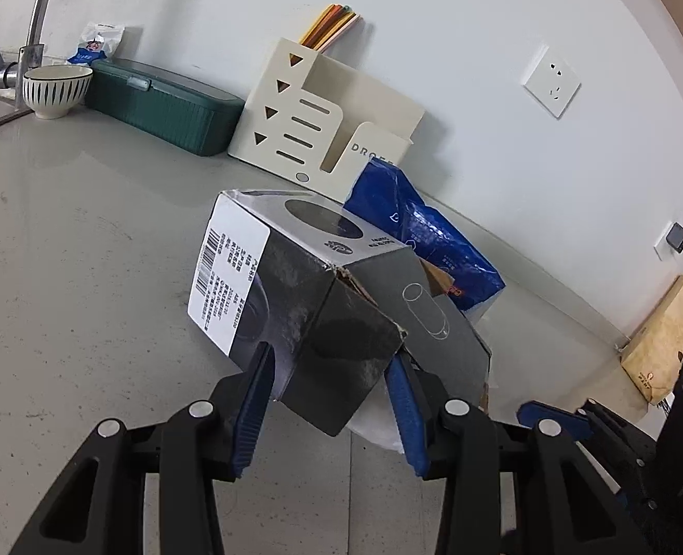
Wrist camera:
Q: Please report the distance between the lens and the white wall socket at (552, 82). A rough figure will do.
A: 36 cm
Q: From this vantage point, how far off is the long dark-green lidded plastic box at (165, 110)? A rough figure will do.
A: 31 cm
Q: Does the white barcode label at (230, 277) lie farther from the camera than the cream metal organiser rack at (331, 113)? True or false?
A: false
